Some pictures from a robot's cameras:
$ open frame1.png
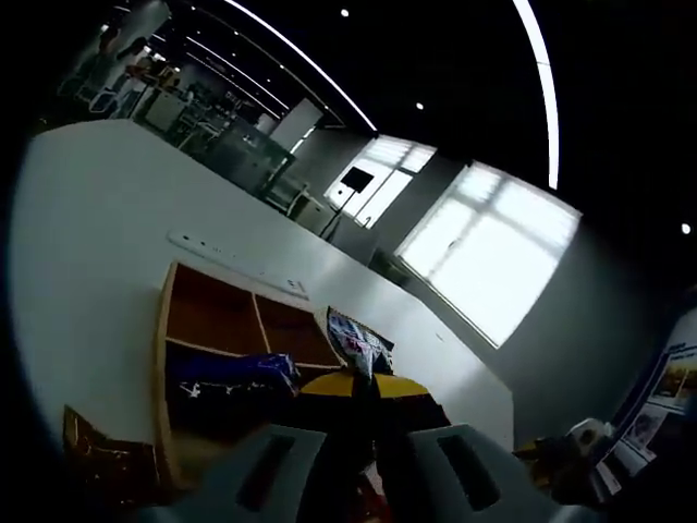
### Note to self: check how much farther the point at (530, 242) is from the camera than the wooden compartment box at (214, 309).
174 cm.

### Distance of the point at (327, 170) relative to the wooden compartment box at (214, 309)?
484 cm.

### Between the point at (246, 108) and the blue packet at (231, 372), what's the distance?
612 cm.

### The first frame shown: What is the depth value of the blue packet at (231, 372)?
12 cm.

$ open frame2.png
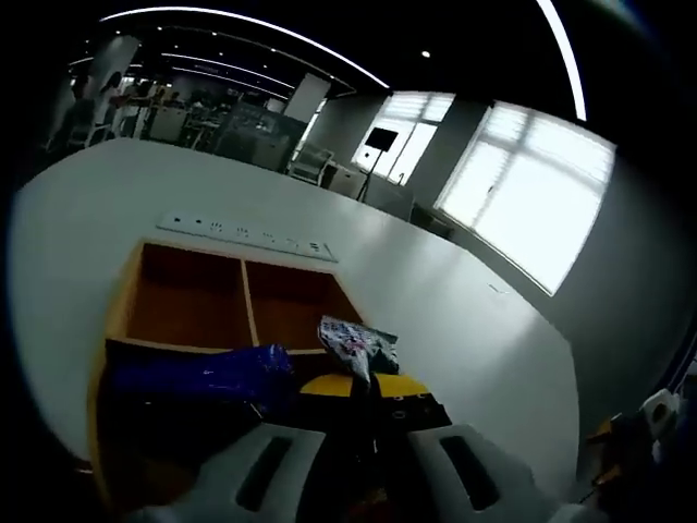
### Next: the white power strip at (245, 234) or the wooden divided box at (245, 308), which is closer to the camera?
The wooden divided box.

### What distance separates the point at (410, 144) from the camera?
310 cm.

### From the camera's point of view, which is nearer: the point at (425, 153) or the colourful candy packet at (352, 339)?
The colourful candy packet at (352, 339).

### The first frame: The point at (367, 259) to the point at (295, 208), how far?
187 cm.

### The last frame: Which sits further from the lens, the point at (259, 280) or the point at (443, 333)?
The point at (443, 333).

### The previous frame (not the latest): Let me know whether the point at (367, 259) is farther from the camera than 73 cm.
Yes.

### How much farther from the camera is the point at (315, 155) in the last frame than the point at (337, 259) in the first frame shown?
178 cm.

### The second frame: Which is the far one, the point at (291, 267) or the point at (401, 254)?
The point at (401, 254).

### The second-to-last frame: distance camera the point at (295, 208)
313 cm.

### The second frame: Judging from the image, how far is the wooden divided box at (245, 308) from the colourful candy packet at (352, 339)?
8 cm.

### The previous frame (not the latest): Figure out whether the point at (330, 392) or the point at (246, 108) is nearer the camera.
The point at (330, 392).

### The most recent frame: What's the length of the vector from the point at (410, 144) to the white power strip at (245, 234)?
345 cm.

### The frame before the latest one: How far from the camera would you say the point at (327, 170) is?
457 cm.

